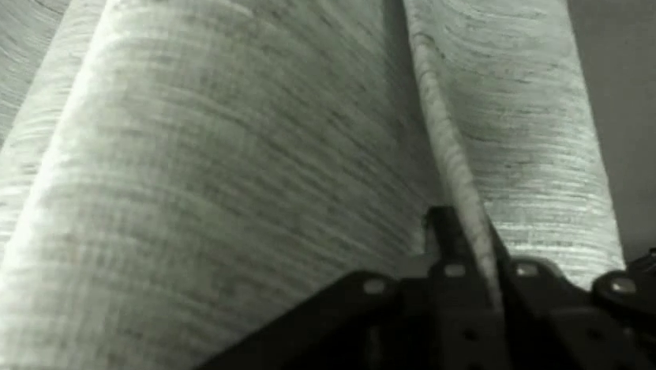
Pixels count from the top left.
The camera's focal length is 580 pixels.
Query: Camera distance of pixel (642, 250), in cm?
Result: Close to 331.9 cm.
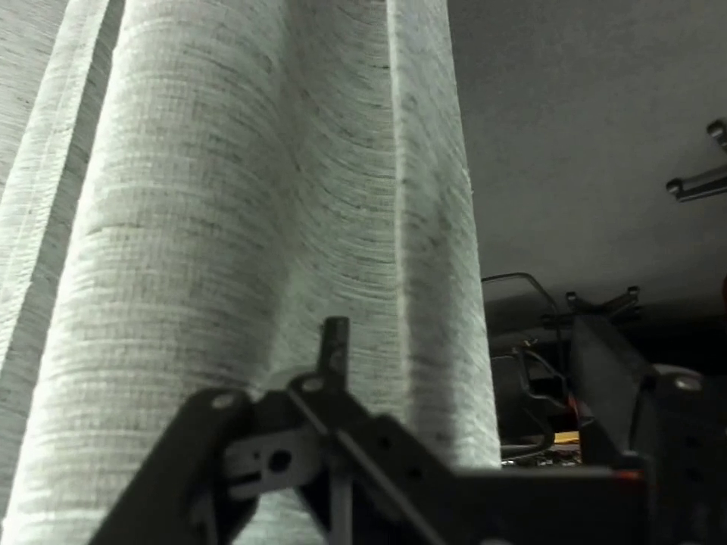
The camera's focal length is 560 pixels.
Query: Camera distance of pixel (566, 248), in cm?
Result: Close to 296.5 cm.
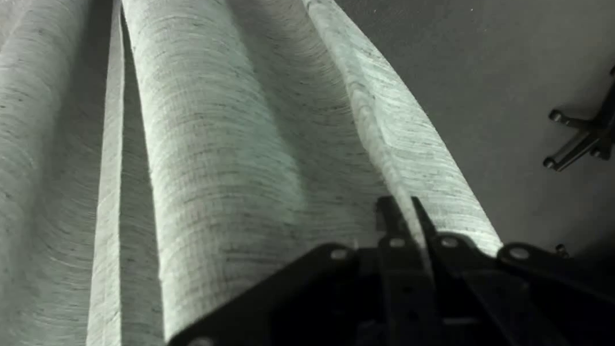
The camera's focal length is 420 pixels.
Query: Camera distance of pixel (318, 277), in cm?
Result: Close to 10.9 cm.
